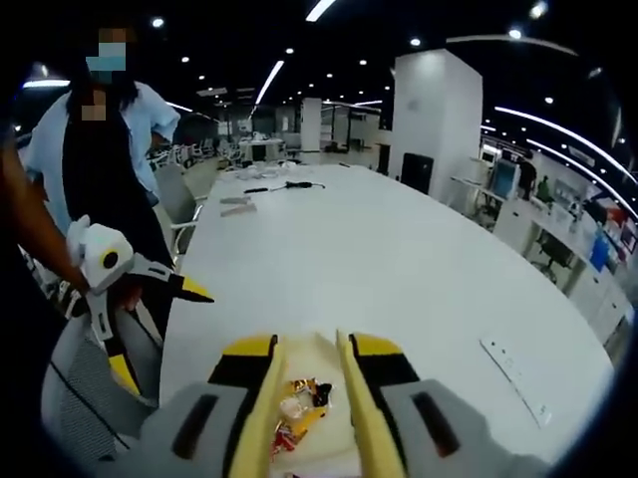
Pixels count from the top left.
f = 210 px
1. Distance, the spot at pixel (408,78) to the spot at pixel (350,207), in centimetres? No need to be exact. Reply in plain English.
The spot at pixel (408,78) and the spot at pixel (350,207) sit about 290 cm from each other.
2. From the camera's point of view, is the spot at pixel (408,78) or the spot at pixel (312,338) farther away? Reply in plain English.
Of the spot at pixel (312,338) and the spot at pixel (408,78), the one farther from the camera is the spot at pixel (408,78).
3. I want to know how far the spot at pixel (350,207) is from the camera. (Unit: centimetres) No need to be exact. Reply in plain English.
The spot at pixel (350,207) has a depth from the camera of 84 cm.
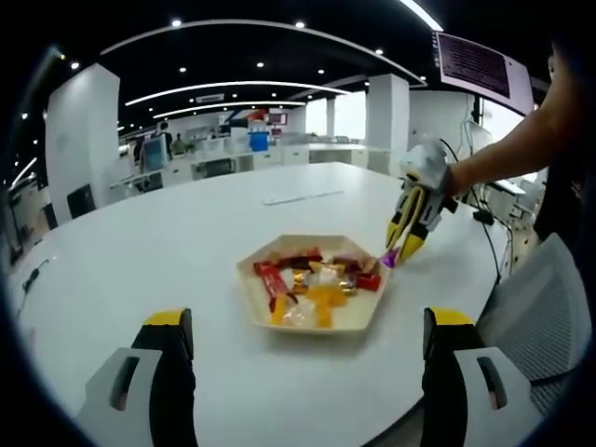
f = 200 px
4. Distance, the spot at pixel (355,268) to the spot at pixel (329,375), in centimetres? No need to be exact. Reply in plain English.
The spot at pixel (355,268) and the spot at pixel (329,375) sit about 17 cm from each other.
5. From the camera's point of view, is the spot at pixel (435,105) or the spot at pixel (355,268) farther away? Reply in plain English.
Of the spot at pixel (355,268) and the spot at pixel (435,105), the one farther from the camera is the spot at pixel (435,105).
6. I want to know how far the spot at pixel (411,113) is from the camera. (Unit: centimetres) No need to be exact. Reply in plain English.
The spot at pixel (411,113) has a depth from the camera of 425 cm.
